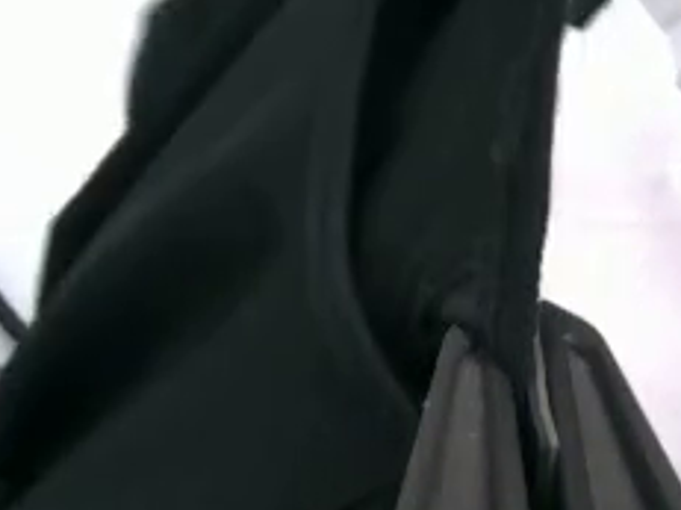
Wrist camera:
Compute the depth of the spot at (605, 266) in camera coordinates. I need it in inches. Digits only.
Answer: 58.5
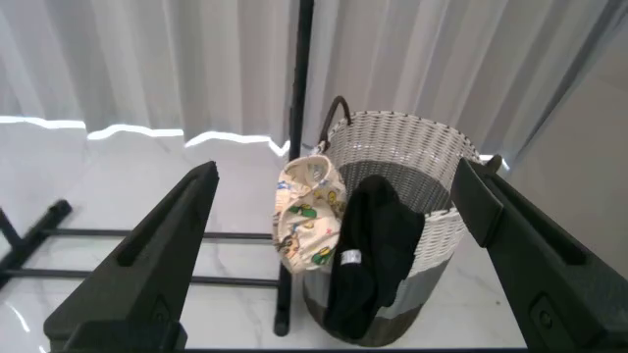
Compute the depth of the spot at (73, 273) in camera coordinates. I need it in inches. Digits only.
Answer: 31.9
